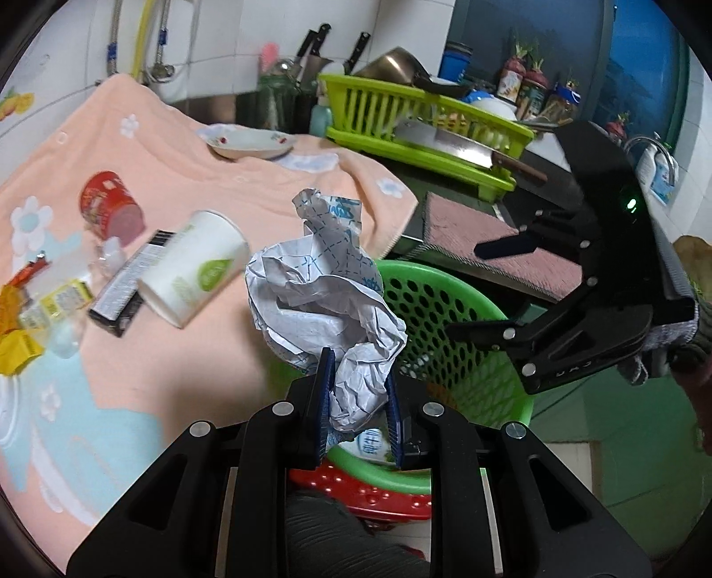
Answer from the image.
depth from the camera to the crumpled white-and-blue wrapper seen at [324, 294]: 5 inches
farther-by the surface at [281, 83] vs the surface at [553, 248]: 13 inches
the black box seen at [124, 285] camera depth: 7 inches
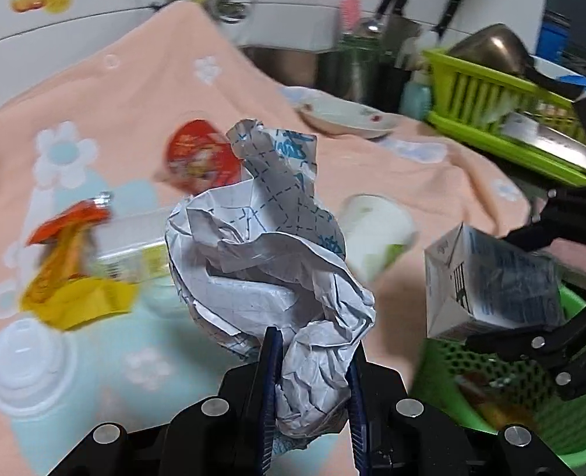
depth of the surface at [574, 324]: 5 inches
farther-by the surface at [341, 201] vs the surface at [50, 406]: 9 inches
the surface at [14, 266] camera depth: 12 inches
